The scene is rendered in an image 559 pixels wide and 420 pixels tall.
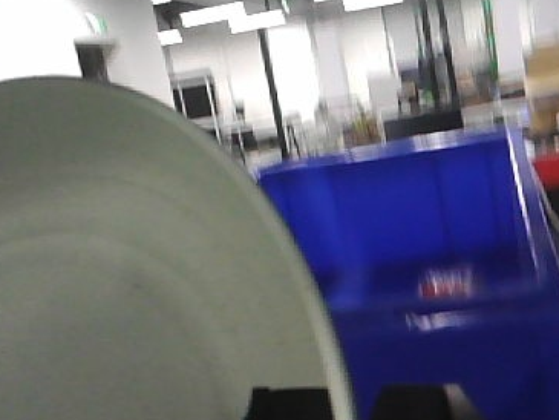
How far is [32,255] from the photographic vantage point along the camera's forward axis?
0.180 m

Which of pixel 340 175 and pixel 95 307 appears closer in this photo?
pixel 95 307

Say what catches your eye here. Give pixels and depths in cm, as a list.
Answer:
- blue bin [447, 273]: 90.4 cm
- green plate [65, 353]: 17.6 cm

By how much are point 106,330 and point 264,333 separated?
4.0 centimetres

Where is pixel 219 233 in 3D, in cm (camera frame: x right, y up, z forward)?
(-1.2, -0.5, 15.6)

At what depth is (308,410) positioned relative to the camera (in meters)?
0.107

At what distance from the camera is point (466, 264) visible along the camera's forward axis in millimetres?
909

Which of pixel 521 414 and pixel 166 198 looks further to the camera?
pixel 521 414

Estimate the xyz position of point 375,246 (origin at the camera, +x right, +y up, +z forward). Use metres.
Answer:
(0.119, -0.045, 0.933)

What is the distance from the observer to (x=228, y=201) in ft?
0.499

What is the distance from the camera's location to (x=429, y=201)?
38.11 inches

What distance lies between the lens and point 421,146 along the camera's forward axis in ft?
3.667

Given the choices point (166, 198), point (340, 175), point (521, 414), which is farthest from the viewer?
point (340, 175)

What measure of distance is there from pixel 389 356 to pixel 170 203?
0.370 m

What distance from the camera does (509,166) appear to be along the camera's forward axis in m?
1.034

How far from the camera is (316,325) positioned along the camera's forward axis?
0.425 feet

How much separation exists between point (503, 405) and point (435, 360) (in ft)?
0.168

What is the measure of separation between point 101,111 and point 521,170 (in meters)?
0.845
